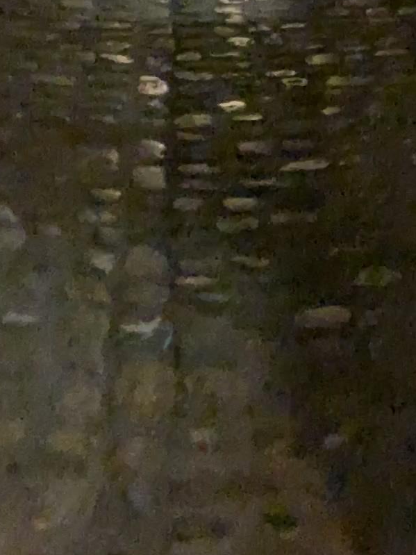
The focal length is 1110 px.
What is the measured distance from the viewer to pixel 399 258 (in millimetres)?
2158

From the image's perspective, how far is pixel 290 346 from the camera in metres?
1.95

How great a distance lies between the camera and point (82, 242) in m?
2.22

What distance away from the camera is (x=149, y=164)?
2496 millimetres

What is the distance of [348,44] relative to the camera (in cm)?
303

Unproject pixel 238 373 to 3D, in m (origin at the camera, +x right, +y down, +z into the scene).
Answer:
(0.05, 0.16, 1.89)

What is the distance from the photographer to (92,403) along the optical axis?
5.99ft

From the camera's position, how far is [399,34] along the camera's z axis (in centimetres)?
307

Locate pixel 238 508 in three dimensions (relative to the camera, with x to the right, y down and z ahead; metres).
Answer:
(0.05, 0.34, 1.64)

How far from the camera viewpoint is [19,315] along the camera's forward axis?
202 centimetres

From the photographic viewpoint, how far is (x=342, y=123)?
2651 millimetres
